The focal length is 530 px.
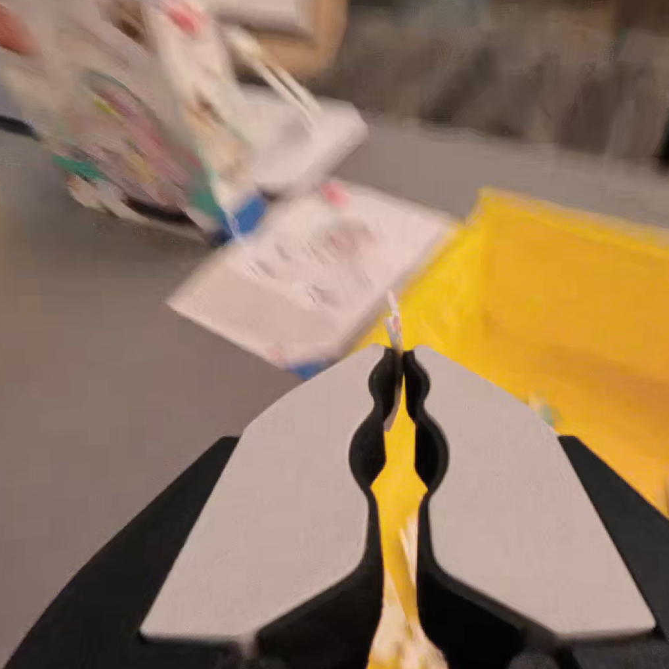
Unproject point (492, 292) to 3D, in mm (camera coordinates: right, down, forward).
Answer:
(115, -27, 363)

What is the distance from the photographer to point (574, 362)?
1.139 feet

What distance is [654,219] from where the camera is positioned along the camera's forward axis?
1.453ft

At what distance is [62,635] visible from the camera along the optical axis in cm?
6.6

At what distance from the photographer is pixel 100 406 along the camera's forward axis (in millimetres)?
392

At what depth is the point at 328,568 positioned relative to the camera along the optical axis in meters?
0.070

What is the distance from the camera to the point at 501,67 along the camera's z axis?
2.309m

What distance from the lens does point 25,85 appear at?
0.476 meters

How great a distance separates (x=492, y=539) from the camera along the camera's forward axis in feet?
0.234

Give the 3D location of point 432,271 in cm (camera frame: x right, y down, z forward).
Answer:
(5.8, -3.3, 28.9)

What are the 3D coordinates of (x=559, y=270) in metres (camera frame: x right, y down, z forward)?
(0.146, -0.039, 0.321)

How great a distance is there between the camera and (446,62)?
2.411 m
